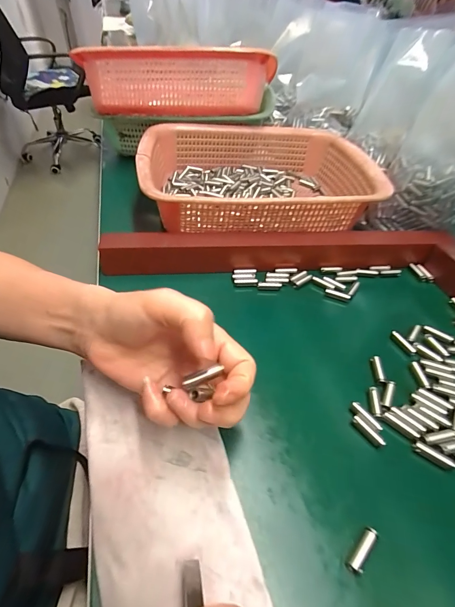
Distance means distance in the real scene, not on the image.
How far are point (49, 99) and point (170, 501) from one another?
2.395m

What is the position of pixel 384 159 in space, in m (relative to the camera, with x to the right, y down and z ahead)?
(0.213, -0.197, 0.430)

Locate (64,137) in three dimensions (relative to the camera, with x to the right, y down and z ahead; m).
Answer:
(-1.171, -1.194, 2.161)

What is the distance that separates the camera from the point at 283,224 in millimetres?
371

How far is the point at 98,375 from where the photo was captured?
24.9cm

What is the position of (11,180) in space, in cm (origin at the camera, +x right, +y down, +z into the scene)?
(-155.4, -88.9, 216.2)

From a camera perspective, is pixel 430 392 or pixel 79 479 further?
pixel 79 479

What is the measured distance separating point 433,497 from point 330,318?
0.326 metres

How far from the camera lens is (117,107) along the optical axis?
437 mm

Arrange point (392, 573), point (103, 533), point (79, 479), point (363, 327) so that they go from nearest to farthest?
point (103, 533), point (79, 479), point (392, 573), point (363, 327)

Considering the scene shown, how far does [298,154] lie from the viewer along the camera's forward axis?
0.501m

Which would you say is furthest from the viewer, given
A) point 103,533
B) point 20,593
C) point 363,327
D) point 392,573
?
point 363,327

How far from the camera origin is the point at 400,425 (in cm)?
24.7

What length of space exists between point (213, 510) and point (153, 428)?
2.54 inches

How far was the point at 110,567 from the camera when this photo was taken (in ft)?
0.577

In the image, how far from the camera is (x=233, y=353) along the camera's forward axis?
20.5cm

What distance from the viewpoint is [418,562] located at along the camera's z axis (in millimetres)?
478

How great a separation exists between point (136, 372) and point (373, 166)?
0.395m

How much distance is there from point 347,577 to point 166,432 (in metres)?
0.132

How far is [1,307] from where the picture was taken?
24.9 cm

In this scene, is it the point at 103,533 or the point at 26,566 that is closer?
the point at 103,533

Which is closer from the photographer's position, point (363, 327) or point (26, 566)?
point (26, 566)

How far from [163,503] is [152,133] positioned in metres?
0.429
